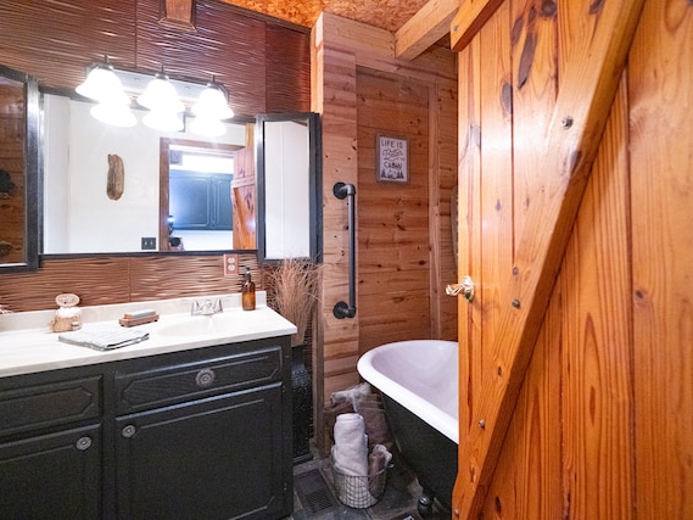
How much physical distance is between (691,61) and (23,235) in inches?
77.9

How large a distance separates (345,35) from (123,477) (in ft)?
7.36

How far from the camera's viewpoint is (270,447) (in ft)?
4.21

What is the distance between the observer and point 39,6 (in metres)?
1.37

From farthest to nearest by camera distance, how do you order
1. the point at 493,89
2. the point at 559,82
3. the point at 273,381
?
the point at 273,381 > the point at 493,89 > the point at 559,82

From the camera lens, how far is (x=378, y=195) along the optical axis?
6.63ft

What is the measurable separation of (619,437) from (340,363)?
4.86ft

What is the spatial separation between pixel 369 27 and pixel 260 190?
1.17 meters

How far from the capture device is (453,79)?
2.17 m

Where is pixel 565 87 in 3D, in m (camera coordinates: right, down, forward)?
(0.36, -0.28, 0.51)

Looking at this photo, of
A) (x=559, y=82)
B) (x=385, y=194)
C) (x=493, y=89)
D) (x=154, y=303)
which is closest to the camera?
(x=559, y=82)

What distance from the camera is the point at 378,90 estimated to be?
2008 millimetres

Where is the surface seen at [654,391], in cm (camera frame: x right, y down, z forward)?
(42, 18, 43)

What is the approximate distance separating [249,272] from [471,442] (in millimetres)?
1309

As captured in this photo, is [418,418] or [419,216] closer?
[418,418]

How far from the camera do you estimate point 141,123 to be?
1546 mm

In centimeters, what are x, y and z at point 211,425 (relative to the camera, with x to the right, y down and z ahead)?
(-49, 61, 117)

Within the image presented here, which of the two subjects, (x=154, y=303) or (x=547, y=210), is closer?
(x=547, y=210)

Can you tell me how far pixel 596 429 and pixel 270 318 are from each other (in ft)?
4.06

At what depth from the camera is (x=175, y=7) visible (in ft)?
5.09

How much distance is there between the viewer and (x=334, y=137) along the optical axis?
182cm

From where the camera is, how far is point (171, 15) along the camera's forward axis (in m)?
1.56
